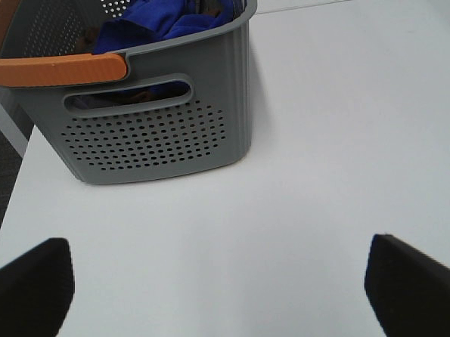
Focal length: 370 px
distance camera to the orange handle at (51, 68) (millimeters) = 311
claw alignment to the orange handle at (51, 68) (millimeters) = 136 left / 37 up
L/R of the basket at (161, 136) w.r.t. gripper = left
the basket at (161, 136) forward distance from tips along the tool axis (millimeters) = 282
